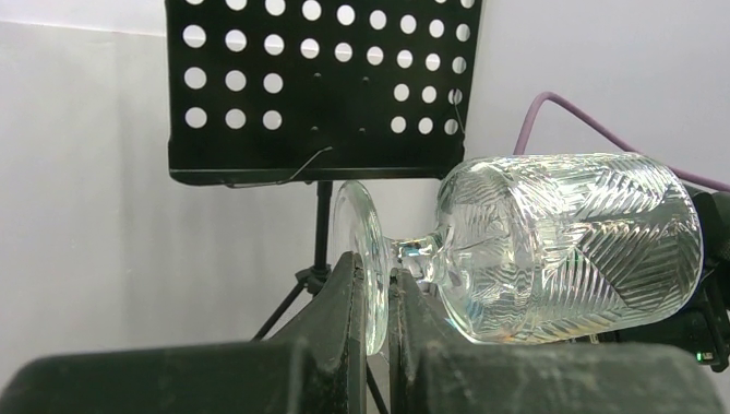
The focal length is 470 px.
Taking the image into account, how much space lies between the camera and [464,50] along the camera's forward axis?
2.150 ft

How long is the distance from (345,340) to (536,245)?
6.9 cm

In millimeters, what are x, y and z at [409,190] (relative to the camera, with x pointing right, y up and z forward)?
(106, 38, 1096)

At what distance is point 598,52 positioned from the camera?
83.9cm

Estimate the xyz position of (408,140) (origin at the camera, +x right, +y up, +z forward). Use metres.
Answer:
(0.062, 0.092, 0.657)

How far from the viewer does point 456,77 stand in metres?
0.66

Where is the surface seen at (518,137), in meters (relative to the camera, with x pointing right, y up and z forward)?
(0.315, 0.142, 0.948)

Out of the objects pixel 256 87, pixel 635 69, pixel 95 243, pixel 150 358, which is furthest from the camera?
pixel 635 69

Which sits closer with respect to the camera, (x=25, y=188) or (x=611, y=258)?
(x=611, y=258)

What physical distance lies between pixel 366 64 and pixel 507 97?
1.629 ft

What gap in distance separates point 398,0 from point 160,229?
1.641 feet

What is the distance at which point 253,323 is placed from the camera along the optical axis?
93.3cm

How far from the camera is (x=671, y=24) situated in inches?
29.26

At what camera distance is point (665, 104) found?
0.77 metres

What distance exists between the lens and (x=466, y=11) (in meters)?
0.64

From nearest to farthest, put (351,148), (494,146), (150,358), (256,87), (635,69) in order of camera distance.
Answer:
(150,358) < (256,87) < (351,148) < (635,69) < (494,146)

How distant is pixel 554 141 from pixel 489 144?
155 millimetres

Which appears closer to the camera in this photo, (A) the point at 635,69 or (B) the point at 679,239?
(B) the point at 679,239

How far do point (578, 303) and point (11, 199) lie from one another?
2.360 ft

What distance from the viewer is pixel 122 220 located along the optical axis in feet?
2.37

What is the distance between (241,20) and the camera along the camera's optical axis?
1.752ft

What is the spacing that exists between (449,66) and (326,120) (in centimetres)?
19.2

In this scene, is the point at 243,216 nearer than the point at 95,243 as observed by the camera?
No
